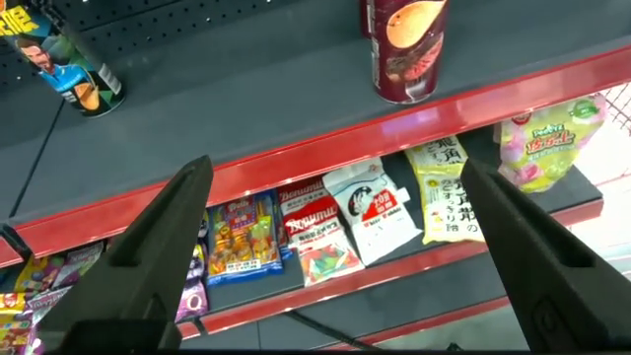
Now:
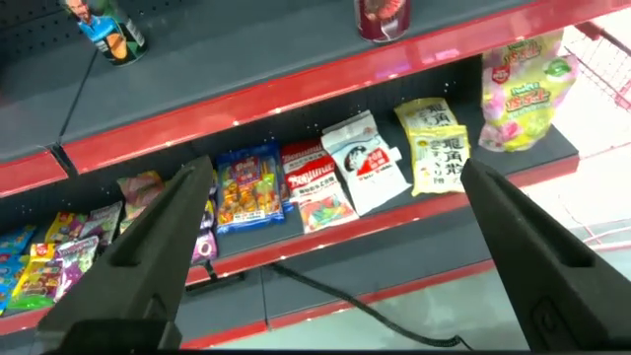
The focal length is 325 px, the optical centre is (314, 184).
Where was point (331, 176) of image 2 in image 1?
[334, 220]
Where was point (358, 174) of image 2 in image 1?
[363, 218]
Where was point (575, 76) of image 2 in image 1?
[603, 118]
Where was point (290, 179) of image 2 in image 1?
[288, 224]
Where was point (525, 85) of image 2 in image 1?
[547, 127]
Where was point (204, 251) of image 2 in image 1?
[193, 306]
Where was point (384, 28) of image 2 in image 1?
[408, 89]
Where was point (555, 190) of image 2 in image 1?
hidden
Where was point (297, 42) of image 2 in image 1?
[301, 99]
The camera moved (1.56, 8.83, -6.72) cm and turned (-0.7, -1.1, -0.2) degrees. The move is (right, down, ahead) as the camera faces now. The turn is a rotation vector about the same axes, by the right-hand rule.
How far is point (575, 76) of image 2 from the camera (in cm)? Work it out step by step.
In image 1: (603, 118)
Lens distortion: small
Without the rotation = (603, 118) rotated by (0.7, 1.1, 0.2) degrees = (615, 114)
Disparity in x = 615 - 575 = 40 px
Pixels from centre = 615 - 314 = 301 px
Depth = (focal length * move right - pixels from centre * move ahead) / disparity = (325 * 1.56 - 301 * (-6.72)) / 40 = (507 - (-2022.72)) / 40 = 2529.72 / 40 = 63.2 cm
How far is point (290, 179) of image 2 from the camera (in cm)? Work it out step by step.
In image 1: (288, 224)
Lens distortion: small
Without the rotation = (288, 224) rotated by (0.7, 1.1, 0.2) degrees = (294, 220)
Disparity in y = 220 - 179 = 41 px
Pixels from centre = 220 - 184 = 36 px
Depth = (focal length * move down - pixels from centre * move ahead) / disparity = (325 * 8.83 - 36 * (-6.72)) / 41 = (2869.75 - (-241.92)) / 41 = 3111.67 / 41 = 75.9 cm
